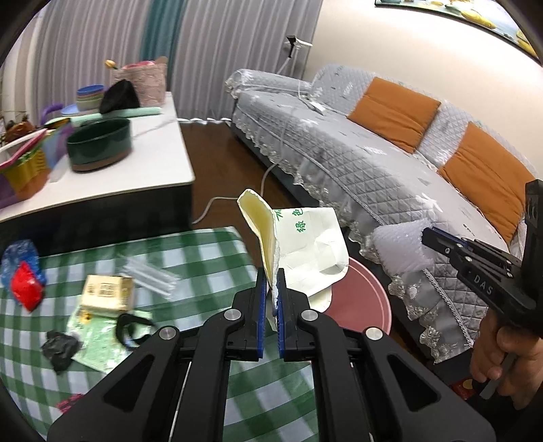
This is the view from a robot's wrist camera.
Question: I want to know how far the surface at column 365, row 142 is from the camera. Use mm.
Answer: 741 mm.

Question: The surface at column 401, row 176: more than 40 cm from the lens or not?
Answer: Yes.

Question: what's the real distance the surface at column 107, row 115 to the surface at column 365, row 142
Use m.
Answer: 0.942 m.

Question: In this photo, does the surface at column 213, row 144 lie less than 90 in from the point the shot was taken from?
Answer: Yes.

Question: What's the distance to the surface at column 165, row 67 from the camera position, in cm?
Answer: 55.6 cm.

